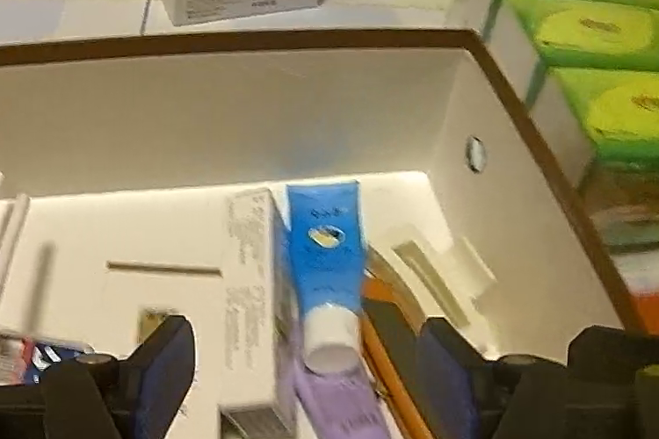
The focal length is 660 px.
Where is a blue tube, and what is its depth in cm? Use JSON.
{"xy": [324, 212], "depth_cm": 39.4}
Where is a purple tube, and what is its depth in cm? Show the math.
Position in the image: (338, 403)
Endpoints: (318, 438), (381, 407)
Span in pixels = √((381 − 318)² + (438 − 407)²) = 70 px
Real span ≈ 3.3 cm
Distance = focal length × real span ÷ span in pixels = 660 × 3.3 ÷ 70 = 31.1 cm
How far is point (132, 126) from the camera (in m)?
0.357
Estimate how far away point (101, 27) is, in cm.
51.2
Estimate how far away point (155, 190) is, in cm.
40.0
